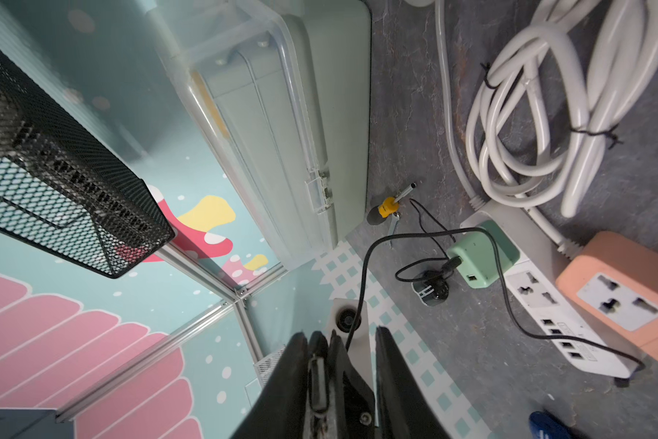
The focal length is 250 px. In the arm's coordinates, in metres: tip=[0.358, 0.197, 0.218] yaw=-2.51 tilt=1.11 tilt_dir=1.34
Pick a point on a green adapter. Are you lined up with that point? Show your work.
Green adapter: at (484, 254)
Spot straight below the gripper: (581, 162)
Offset right in the image ≈ 0.009 m (measured in the arm's xy plane; from this camera angle, the point appears left of the landing spot)
Offset up in the image ≈ -0.097 m
Image right, in the arm's axes = (cos(yaw), sin(yaw)) = (cos(-2.51), sin(-2.51)) = (-0.807, -0.590)
Image up, in the arm's axes = (-sin(yaw), cos(yaw)) = (0.590, -0.807)
Move = offset right × image right + offset up × image up = 0.009 × (-0.807, -0.590) + (-0.097) × (0.590, -0.807) = (-0.064, 0.073) m
New position = tip + move = (0.358, 0.197) + (-0.064, 0.073) = (0.294, 0.270) m
Distance to move = √((-0.064)² + 0.073²) = 0.097 m
Lined up (within 0.02 m)? 0.097 ≥ 0.02, so no
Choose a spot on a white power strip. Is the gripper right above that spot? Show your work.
White power strip: at (556, 315)
Spot straight below the gripper: (581, 162)
Offset right in the image ≈ 0.083 m (measured in the arm's xy plane; from this camera angle, the point appears left of the landing spot)
Offset up in the image ≈ -0.126 m
Image right, in the arm's axes = (cos(yaw), sin(yaw)) = (cos(-2.51), sin(-2.51)) = (-0.807, -0.590)
Image up, in the arm's axes = (-sin(yaw), cos(yaw)) = (0.590, -0.807)
Move = offset right × image right + offset up × image up = 0.083 × (-0.807, -0.590) + (-0.126) × (0.590, -0.807) = (-0.141, 0.053) m
New position = tip + move = (0.358, 0.197) + (-0.141, 0.053) = (0.217, 0.250) m
Distance to move = √((-0.141)² + 0.053²) = 0.151 m
Lined up (within 0.02 m)? 0.151 ≥ 0.02, so no
